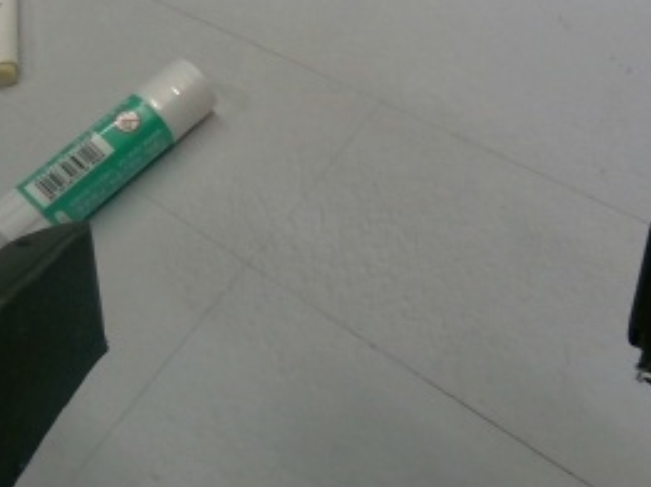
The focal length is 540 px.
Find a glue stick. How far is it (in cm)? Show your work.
Location: (100, 147)
Endpoints: (5, 237), (207, 79)
Apparent size = sqrt((207 - 5)**2 + (237 - 79)**2) = 256 px
Physical size ~ 9.7 cm
Depth = focal length * physical size / apparent size = 540 * 9.7 / 256 = 20.5 cm
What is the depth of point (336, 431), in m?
0.17
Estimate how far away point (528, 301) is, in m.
0.19
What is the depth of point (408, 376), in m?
0.18
